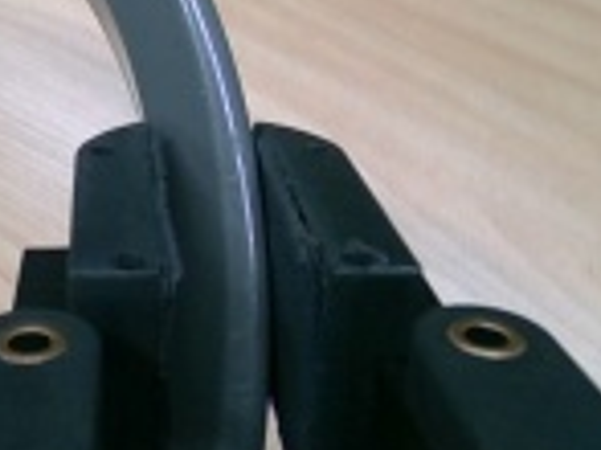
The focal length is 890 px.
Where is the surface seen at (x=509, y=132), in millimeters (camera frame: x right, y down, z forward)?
(69, -32, 322)

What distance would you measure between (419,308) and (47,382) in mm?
32

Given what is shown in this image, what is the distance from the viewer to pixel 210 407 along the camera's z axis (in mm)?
91

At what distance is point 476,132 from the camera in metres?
0.321

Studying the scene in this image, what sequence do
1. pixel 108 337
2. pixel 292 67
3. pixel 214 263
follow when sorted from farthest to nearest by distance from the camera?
pixel 292 67 → pixel 214 263 → pixel 108 337

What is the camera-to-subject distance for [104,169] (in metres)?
0.090

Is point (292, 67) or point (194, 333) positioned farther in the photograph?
point (292, 67)

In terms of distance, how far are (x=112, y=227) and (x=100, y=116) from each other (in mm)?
245

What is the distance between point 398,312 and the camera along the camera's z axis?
0.079 meters

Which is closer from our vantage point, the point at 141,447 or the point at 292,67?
the point at 141,447

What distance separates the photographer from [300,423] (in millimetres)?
84

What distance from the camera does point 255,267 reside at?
0.094 metres

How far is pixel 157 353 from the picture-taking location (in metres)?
0.076

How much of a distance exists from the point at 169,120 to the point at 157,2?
0.054ft

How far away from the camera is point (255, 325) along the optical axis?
0.304ft

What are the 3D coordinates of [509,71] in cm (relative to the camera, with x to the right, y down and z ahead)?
(7.3, -5.6, 33.4)

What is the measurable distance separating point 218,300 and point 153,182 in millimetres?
14

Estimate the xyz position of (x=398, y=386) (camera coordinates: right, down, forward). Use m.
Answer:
(0.008, 0.013, 0.079)

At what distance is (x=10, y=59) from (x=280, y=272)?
26.5cm

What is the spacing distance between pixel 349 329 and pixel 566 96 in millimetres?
272

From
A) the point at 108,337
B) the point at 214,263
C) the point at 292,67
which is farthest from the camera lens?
the point at 292,67

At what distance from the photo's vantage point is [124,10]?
0.365 feet
